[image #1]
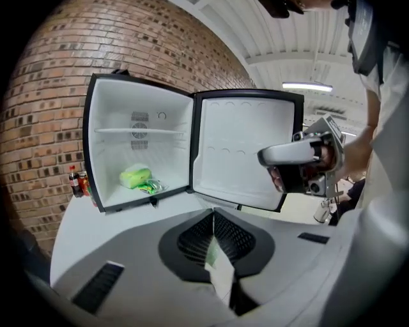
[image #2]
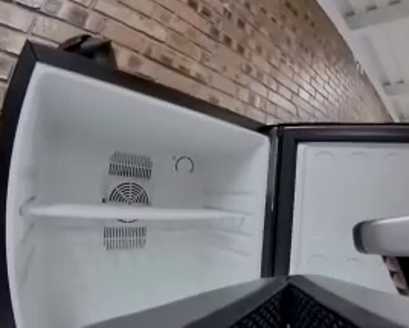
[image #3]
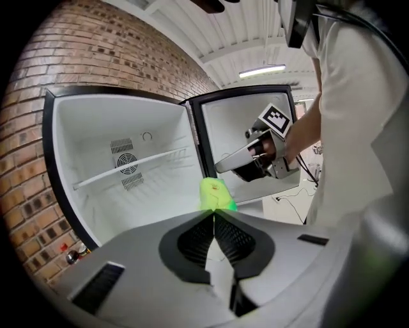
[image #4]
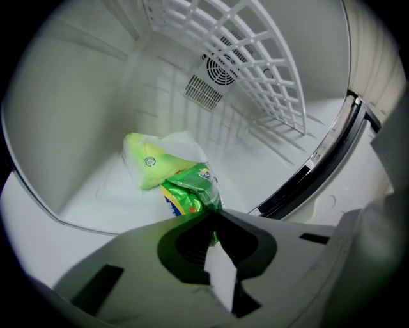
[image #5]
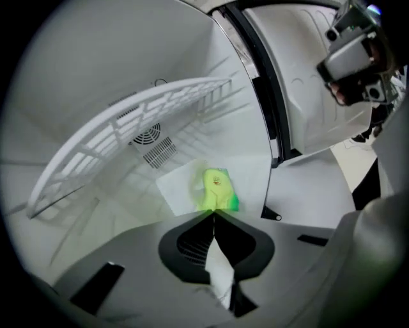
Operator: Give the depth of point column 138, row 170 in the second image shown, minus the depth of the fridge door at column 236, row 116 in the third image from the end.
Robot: 7.4 inches
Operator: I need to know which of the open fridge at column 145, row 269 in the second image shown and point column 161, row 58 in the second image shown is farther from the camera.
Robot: point column 161, row 58 in the second image shown
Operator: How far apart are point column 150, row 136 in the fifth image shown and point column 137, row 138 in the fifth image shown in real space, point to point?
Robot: roughly 1.2 inches
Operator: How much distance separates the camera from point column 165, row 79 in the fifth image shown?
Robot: roughly 8.9 inches
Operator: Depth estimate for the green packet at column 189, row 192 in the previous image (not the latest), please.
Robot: roughly 4.1 inches
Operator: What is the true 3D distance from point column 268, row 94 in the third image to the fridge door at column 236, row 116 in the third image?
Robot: roughly 5.3 inches
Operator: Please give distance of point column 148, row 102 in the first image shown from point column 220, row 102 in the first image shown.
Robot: roughly 12.8 inches
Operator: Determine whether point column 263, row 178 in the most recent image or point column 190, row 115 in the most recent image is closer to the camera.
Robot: point column 263, row 178 in the most recent image
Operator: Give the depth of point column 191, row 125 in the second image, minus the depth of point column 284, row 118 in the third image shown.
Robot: 9.3 inches
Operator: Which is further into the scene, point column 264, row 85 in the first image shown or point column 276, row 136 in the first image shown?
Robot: point column 264, row 85 in the first image shown
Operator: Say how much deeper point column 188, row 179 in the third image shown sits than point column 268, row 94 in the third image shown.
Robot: roughly 5.5 inches
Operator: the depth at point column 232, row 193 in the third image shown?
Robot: roughly 14.2 inches
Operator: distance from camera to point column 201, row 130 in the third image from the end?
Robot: roughly 12.5 inches
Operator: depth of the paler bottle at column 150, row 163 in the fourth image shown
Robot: roughly 4.7 inches
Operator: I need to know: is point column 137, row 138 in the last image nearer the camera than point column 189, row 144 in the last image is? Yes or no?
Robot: yes
